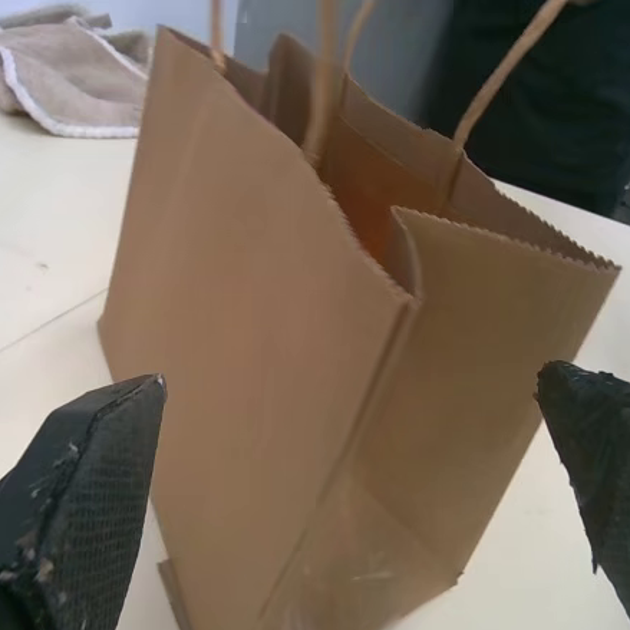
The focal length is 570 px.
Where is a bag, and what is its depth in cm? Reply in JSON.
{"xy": [352, 416], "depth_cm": 11.7}
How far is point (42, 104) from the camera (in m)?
0.497
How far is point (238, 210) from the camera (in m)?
0.163
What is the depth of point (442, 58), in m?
0.873
